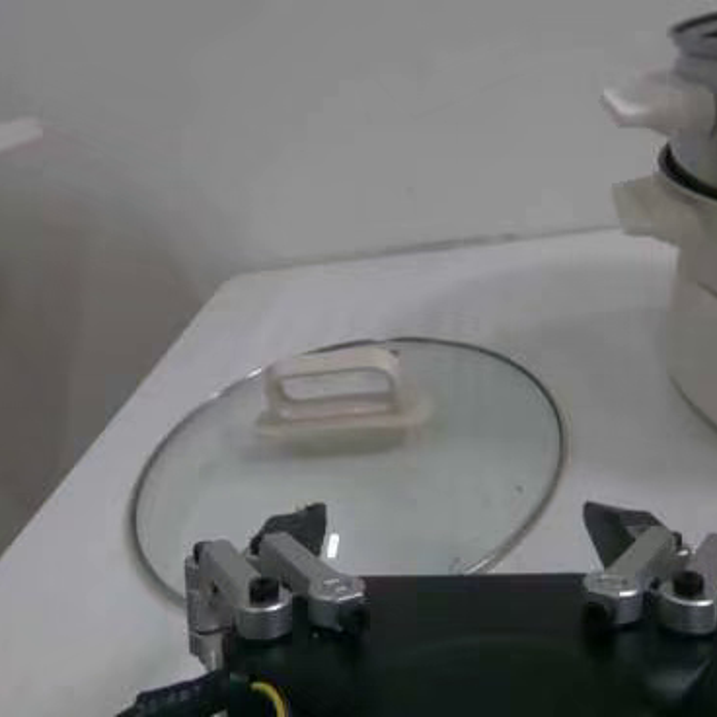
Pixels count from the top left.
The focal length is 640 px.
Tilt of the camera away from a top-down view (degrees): 61
